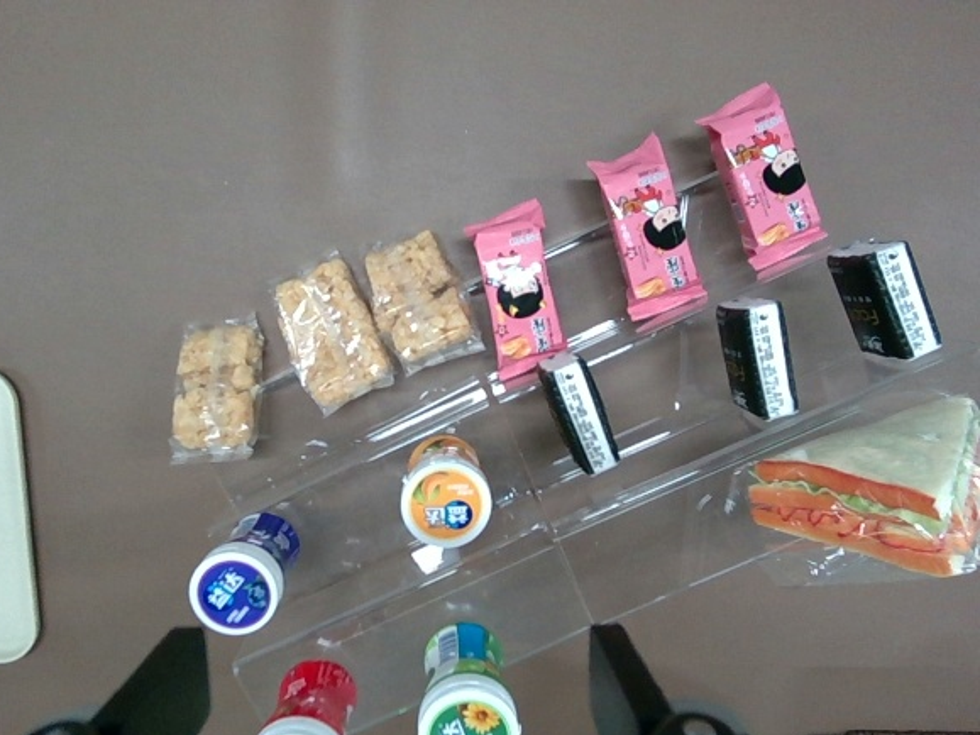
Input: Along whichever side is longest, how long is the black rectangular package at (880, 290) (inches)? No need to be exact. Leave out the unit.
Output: 3
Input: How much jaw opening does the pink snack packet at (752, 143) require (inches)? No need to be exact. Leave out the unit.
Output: 2
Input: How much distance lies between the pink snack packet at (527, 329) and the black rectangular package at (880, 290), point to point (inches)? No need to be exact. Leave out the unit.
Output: 9
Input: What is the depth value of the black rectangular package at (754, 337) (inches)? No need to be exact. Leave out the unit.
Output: 16
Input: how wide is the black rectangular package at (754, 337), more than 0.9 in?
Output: yes
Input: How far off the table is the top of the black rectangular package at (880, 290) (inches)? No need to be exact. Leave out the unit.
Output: 6
